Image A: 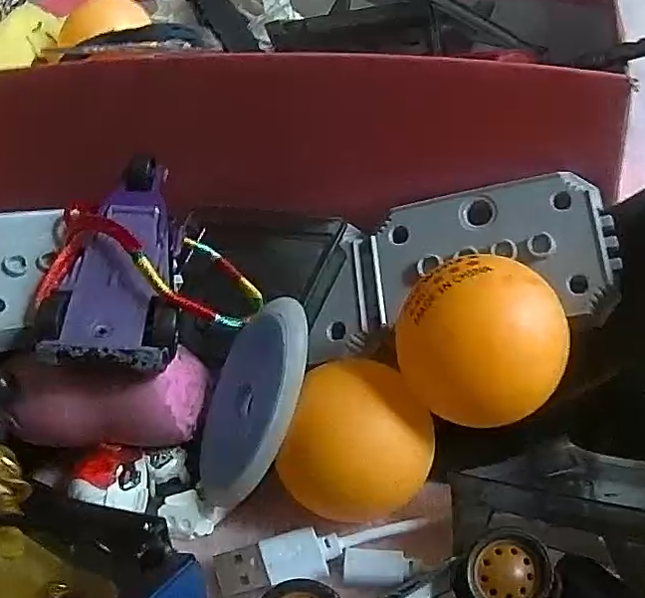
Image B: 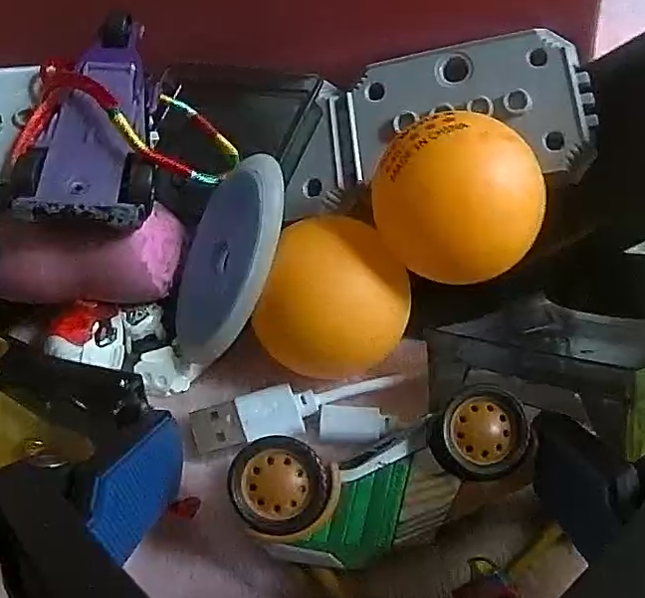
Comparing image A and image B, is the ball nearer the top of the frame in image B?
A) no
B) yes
B)
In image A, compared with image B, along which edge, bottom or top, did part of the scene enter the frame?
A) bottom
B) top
B)
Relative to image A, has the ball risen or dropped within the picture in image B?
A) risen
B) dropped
A)
